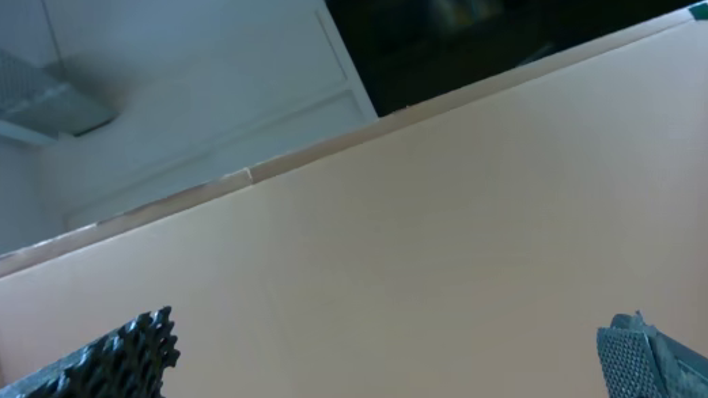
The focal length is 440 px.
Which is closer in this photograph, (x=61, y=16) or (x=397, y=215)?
(x=397, y=215)

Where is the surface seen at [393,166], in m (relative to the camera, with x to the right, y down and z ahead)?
(0.075, -0.061, 0.814)

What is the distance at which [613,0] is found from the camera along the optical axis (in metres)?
2.60

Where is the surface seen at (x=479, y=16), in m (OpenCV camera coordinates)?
(0.771, -1.119, 2.617)

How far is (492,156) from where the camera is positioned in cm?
81.3

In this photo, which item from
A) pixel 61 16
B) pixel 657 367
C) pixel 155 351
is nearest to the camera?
pixel 657 367

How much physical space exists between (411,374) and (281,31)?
225.8 cm

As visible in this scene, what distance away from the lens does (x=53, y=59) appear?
2.12 metres

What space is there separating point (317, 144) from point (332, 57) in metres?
1.85

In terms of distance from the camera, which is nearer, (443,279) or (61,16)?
(443,279)

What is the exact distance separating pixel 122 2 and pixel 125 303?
1.97 metres

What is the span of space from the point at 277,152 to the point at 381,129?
1703 millimetres

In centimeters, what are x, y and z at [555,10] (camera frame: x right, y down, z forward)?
(125.4, -117.6, 261.0)

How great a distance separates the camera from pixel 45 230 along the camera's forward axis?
239.7cm

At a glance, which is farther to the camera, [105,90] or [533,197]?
[105,90]

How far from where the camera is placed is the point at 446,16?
103.12 inches

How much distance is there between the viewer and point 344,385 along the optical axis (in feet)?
2.47

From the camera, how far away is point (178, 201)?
2.654 ft

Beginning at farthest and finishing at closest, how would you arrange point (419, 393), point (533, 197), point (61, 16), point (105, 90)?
point (105, 90) → point (61, 16) → point (533, 197) → point (419, 393)

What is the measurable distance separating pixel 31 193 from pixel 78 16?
0.94m

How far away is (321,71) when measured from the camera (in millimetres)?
2520

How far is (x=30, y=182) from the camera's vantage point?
240.7cm

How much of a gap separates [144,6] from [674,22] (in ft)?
7.46
